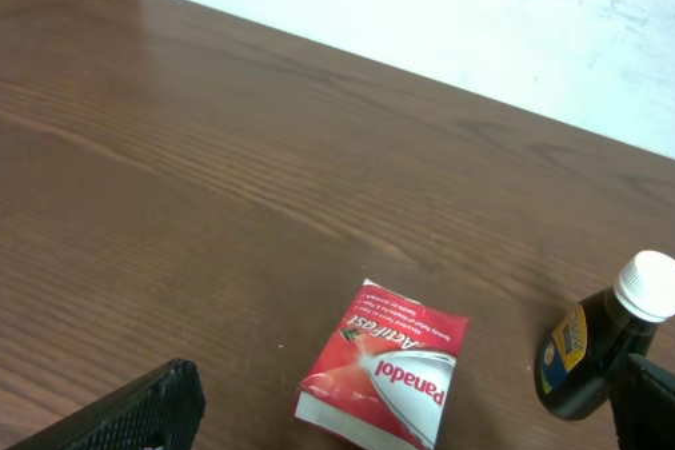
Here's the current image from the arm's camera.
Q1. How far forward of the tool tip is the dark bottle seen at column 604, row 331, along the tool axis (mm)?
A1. approx. 106 mm

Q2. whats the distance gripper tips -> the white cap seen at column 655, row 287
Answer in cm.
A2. approx. 16.3 cm

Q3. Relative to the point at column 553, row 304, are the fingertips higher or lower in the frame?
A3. lower

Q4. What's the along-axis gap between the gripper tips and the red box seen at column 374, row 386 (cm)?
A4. approx. 8.9 cm

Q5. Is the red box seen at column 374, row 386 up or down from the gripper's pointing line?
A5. down

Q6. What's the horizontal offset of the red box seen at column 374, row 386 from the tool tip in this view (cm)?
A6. left 1.1 cm

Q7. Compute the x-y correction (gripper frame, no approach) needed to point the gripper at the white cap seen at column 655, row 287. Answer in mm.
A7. right 122 mm, down 43 mm

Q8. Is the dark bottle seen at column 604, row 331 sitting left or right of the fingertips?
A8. right

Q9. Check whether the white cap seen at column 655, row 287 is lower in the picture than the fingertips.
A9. no

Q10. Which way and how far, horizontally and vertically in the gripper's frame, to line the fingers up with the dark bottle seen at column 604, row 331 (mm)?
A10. right 108 mm, down 75 mm

